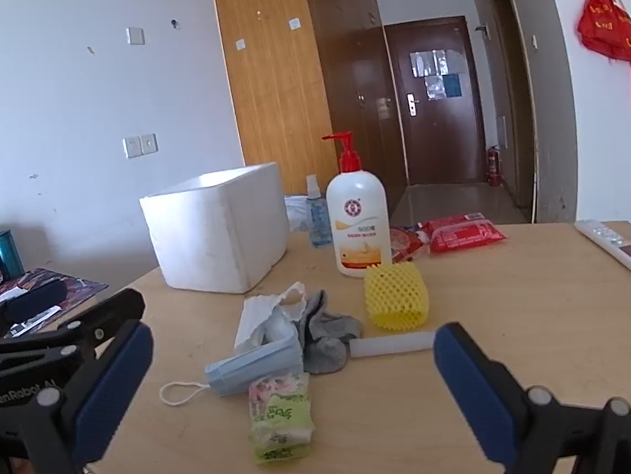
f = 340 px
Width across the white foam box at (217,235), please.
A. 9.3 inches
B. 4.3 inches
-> A. 9.3 inches
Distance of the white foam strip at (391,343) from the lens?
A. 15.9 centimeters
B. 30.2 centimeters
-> B. 30.2 centimeters
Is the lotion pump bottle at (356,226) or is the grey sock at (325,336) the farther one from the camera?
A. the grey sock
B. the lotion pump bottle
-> B. the lotion pump bottle
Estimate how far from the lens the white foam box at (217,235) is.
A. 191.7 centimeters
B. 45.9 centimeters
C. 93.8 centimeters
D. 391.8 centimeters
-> B. 45.9 centimeters
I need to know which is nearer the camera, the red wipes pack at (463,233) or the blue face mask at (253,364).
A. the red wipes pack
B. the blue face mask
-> B. the blue face mask
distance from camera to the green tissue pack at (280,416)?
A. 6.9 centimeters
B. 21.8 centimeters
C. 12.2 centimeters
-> B. 21.8 centimeters
